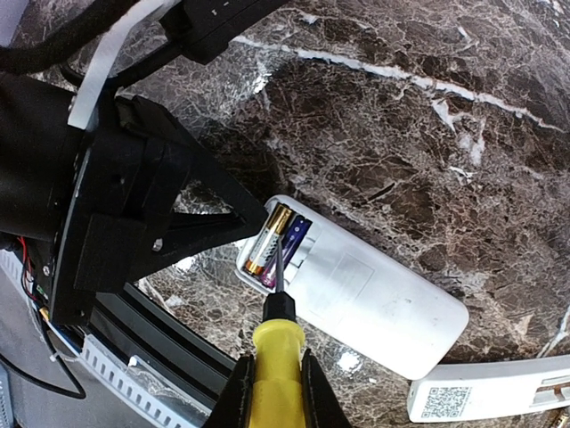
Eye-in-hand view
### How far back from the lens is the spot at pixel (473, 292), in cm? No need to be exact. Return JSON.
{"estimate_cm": 15}

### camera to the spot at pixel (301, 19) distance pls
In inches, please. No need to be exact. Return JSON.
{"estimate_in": 6}

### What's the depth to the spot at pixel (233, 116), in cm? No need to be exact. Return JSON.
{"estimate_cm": 18}

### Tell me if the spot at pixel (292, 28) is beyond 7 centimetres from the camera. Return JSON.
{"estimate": true}

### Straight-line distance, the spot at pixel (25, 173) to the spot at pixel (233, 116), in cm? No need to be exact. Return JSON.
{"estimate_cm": 13}

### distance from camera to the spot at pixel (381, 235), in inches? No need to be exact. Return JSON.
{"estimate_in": 6}

